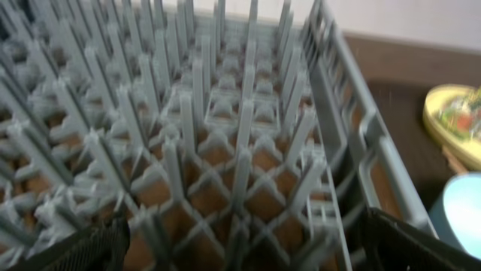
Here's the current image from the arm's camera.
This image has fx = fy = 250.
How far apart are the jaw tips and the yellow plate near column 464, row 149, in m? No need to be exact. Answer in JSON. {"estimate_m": 0.36}
